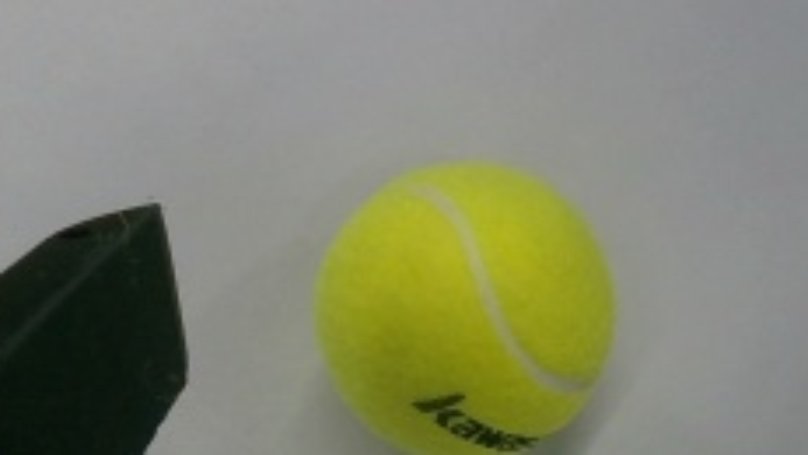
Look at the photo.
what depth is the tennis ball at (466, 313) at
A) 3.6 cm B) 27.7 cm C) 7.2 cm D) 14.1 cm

D

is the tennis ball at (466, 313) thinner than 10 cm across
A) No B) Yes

B

